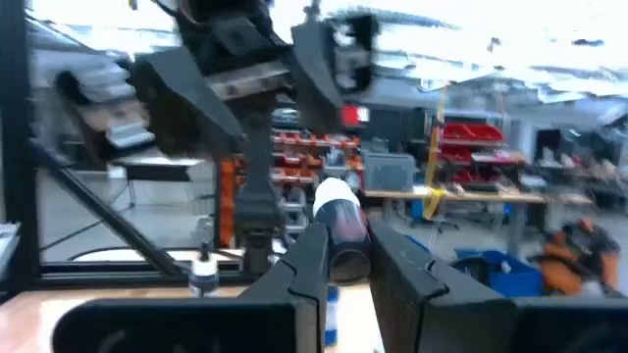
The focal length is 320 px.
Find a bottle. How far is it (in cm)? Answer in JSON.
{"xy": [203, 274], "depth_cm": 38.7}
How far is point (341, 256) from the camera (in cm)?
9.2
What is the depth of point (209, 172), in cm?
246.1
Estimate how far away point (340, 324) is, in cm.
43.5
